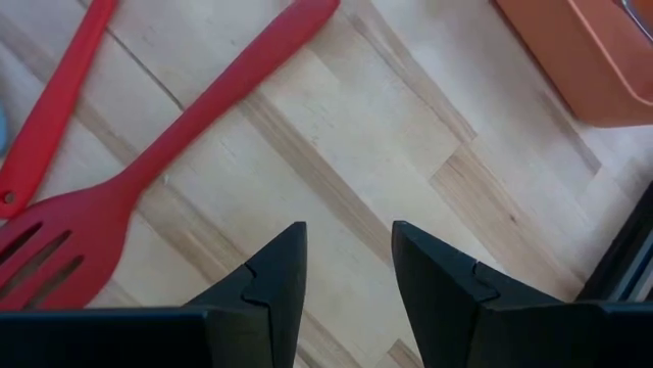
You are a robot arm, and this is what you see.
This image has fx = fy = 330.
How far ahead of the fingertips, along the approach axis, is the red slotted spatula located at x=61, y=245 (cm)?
4.7 cm

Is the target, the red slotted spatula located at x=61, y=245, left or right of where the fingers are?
Left

